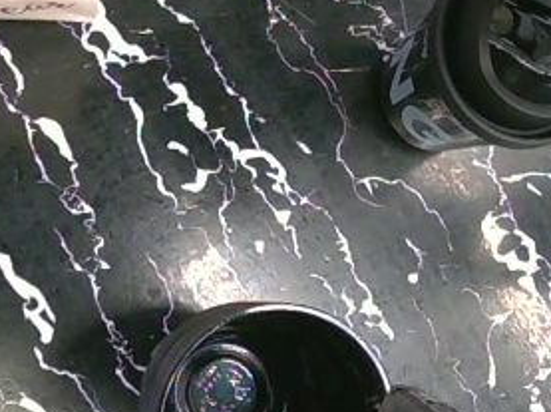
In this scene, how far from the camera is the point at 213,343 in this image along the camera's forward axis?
361 millimetres

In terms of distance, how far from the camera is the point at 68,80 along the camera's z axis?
0.402 metres

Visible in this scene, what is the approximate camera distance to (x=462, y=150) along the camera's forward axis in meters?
0.465

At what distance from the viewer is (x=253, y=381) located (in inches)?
14.32

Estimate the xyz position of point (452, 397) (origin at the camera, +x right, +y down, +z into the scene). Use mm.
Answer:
(100, 109, 447)

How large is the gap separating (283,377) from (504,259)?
17.7cm

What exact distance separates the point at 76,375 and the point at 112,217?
0.084 metres

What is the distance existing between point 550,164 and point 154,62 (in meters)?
0.237

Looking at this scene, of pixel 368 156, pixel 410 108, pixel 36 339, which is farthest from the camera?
pixel 368 156

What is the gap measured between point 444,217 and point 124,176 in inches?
7.19

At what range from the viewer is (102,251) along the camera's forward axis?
397mm

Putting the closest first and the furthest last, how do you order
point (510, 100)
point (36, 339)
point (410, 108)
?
point (510, 100) → point (36, 339) → point (410, 108)

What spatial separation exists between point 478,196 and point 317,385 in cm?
18.9

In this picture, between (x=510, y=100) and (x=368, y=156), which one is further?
(x=368, y=156)

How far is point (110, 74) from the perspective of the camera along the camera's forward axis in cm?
40.9

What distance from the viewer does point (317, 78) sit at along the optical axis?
443 millimetres

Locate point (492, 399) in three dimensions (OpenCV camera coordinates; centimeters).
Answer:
(12.4, 11.2, 45.4)

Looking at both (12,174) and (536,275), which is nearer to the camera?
(12,174)

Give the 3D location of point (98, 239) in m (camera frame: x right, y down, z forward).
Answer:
(-0.092, 0.017, 0.398)

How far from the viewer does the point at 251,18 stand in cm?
43.5

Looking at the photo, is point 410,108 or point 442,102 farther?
point 410,108

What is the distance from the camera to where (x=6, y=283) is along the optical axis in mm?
381

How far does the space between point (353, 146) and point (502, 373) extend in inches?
6.16
